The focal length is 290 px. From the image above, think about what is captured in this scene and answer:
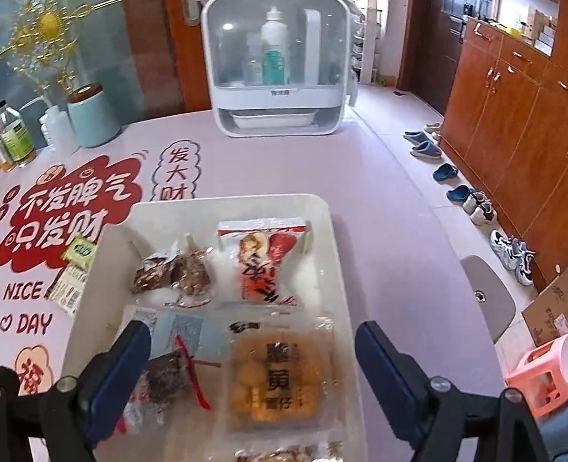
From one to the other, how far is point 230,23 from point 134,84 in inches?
13.71

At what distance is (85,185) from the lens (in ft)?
1.493

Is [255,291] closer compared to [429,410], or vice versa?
[429,410]

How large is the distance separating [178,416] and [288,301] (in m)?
0.158

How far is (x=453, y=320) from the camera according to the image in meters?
0.306

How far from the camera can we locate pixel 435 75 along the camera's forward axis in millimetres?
2292

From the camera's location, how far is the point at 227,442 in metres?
0.174

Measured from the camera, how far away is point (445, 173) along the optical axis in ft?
5.507

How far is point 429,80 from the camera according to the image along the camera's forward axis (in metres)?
2.413

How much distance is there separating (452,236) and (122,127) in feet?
4.969

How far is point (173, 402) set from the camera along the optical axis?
0.596 feet

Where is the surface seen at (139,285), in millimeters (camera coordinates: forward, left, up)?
(308, 169, -64)

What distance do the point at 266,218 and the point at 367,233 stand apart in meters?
0.155

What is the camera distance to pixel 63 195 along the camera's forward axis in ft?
1.441

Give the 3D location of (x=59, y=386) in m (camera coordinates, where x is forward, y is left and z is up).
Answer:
(0.058, 0.065, -0.046)

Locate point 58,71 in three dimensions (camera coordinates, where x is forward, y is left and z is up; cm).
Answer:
(47.6, 53.9, 40.9)

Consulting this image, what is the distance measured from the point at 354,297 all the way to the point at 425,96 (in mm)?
3011

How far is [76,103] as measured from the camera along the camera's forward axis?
46.2 cm

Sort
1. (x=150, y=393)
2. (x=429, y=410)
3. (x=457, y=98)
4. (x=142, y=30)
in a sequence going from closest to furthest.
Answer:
1. (x=429, y=410)
2. (x=150, y=393)
3. (x=142, y=30)
4. (x=457, y=98)

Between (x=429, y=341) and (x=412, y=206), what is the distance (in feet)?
0.719

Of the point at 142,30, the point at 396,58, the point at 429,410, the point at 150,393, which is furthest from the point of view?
the point at 396,58

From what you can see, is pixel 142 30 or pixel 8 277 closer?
pixel 8 277
